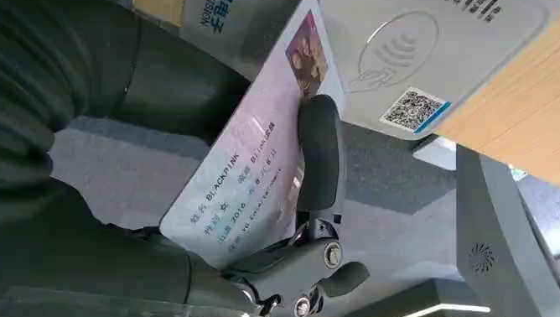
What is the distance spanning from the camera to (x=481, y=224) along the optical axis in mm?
1136

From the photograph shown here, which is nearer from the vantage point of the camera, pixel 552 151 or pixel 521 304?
pixel 552 151

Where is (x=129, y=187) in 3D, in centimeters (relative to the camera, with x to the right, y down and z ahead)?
(-64.6, 12.7, 160.5)

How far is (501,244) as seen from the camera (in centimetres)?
106.2

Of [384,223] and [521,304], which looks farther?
[384,223]

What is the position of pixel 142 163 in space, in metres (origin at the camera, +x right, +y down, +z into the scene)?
(-0.550, 0.020, 1.496)

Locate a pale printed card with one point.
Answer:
(243, 179)

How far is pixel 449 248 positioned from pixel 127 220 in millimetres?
2007

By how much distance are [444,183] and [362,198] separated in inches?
15.59

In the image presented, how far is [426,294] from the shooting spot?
2.91 metres

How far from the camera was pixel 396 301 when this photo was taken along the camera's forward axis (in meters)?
3.16

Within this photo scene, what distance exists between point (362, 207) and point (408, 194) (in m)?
0.24

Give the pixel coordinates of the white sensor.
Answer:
[444,33]

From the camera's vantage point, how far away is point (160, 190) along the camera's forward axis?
1645 millimetres

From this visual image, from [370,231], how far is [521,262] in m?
1.07

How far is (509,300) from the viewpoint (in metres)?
1.00

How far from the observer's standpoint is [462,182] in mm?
1235

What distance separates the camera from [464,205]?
1206 mm

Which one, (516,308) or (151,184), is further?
(151,184)
